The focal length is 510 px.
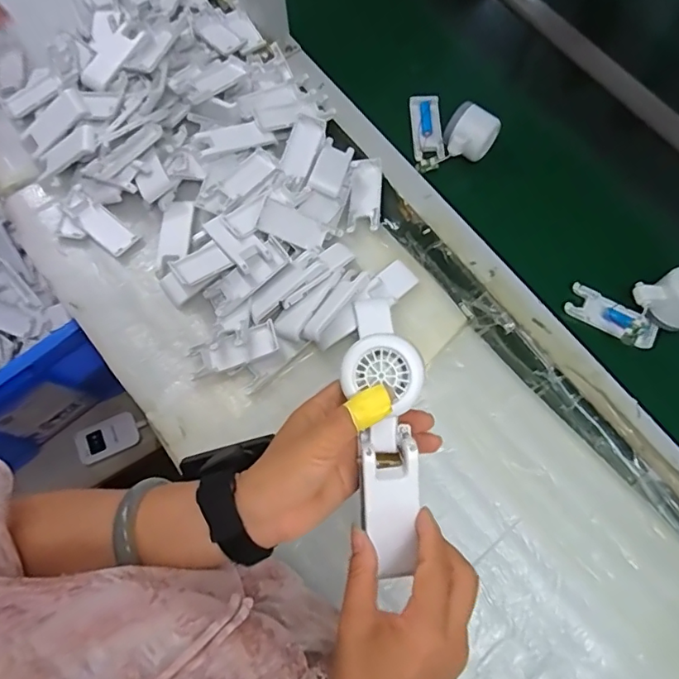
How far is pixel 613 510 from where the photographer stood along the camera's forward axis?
20.69 inches

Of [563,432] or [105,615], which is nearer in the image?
[105,615]

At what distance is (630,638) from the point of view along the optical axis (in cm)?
48.8

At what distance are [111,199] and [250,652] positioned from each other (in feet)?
1.77

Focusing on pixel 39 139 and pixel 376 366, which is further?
pixel 39 139

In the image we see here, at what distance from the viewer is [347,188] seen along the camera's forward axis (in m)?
0.63

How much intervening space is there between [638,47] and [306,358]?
2.743ft

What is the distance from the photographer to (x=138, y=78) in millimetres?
652

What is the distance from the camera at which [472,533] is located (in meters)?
0.53

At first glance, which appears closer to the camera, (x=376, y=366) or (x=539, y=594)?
(x=376, y=366)

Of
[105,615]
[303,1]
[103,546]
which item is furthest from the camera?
[303,1]

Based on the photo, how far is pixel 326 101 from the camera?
0.67 metres

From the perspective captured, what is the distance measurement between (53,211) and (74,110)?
4.99 inches

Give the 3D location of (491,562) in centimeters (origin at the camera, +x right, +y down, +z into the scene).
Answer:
(15.5, 22.7, 51.6)

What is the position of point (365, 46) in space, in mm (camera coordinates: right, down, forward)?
(86, -968, 1667)

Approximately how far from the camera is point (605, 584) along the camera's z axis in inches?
19.63

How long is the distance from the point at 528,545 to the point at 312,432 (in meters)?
0.32

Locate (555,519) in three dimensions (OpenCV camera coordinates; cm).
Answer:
(22.4, 18.7, 52.5)

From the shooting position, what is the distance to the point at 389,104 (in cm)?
173.2

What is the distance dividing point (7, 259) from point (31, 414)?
0.811 feet

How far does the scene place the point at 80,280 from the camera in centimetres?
61.2

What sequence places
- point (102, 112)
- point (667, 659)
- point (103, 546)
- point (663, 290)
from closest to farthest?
point (103, 546) < point (667, 659) < point (663, 290) < point (102, 112)

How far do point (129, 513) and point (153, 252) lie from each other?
371 millimetres
